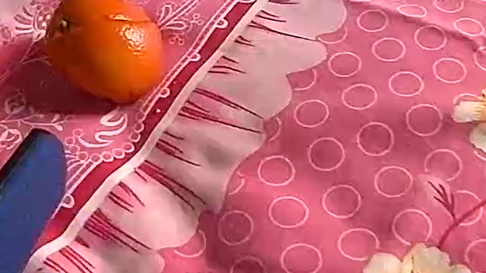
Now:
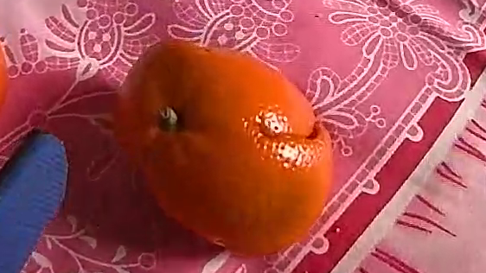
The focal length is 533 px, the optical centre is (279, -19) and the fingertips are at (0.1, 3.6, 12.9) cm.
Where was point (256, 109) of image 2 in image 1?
[107, 11]
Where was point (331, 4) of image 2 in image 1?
out of view
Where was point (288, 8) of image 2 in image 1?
out of view
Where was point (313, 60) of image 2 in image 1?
out of view
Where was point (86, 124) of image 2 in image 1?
[40, 63]
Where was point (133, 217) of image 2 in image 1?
[64, 99]
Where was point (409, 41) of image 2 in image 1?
out of view
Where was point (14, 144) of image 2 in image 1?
[0, 83]
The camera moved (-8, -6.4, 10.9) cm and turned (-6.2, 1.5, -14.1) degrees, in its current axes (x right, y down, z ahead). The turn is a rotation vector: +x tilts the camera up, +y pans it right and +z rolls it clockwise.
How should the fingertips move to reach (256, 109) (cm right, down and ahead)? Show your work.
Match in image 1: (107, 11)
Lens distortion: small
Corrected for the turn = (107, 11) rotated by (6.2, -1.5, 14.1) degrees = (96, -91)
Disparity in y = -91 - 109 = -200 px
Pixels from centre = -91 - (-19) = -72 px
Depth = (focal length * move down - pixels from centre * move ahead) / disparity = (533 * (-6.4) - (-72) * 10.9) / (-200) = (-3411.2 - (-784.8)) / (-200) = -2626.4 / (-200) = 13.1 cm
Right of the camera = (x - centre x) * depth / focal length = (256 - 279) * 13.1 / 533 = -0.6 cm
Down from the camera = (y - centre y) * depth / focal length = (109 - (-19)) * 13.1 / 533 = 3.1 cm
From the fingertips = (right, down, depth) - fingertips = (-0.6, 3.1, 13.1) - (0.1, 3.6, 12.9) = (-0.7, -0.5, 0.2) cm
Is that point where the fingertips would close? yes
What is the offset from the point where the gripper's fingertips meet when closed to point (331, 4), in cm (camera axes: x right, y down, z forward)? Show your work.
Match in image 1: out of view, so can't triangulate
Estimated depth ≈ 19.4 cm
Right of the camera = (x - centre x) * depth / focal length = (331 - 279) * 19.4 / 533 = 1.9 cm
Down from the camera = (y - centre y) * depth / focal length = (4 - (-19)) * 19.4 / 533 = 0.8 cm
From the fingertips = (right, down, depth) - fingertips = (1.9, 0.8, 19.4) - (0.1, 3.6, 12.9) = (1.8, -2.8, 6.5) cm
Is that point where the fingertips would close? no
